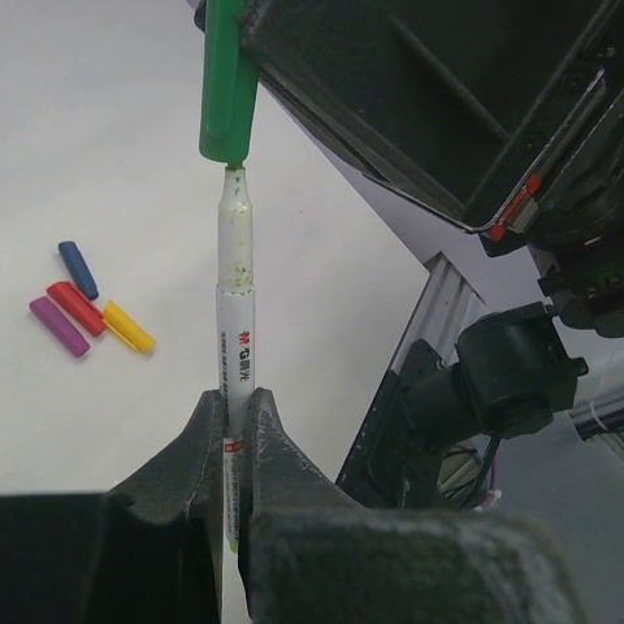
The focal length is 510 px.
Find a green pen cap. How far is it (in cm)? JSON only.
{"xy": [228, 91], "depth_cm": 9.9}
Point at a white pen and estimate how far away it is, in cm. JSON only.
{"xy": [235, 312], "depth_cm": 12.6}
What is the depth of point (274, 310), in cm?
43.6
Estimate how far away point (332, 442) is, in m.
0.401
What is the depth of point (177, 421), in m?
0.325
